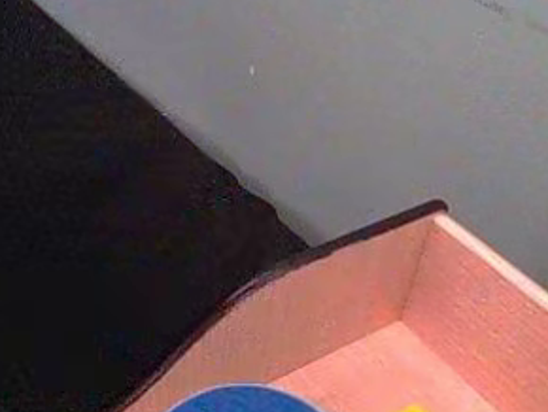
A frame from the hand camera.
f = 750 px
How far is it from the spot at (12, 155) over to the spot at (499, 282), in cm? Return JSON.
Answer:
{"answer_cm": 36.1}
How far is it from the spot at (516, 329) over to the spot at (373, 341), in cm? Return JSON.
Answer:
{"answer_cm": 5.8}
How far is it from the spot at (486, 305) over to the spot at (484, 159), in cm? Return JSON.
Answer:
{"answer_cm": 10.4}
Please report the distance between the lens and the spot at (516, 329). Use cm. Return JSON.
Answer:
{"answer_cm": 24.9}
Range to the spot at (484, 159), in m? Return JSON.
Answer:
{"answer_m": 0.344}
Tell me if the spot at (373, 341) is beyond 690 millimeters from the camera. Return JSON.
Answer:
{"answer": false}
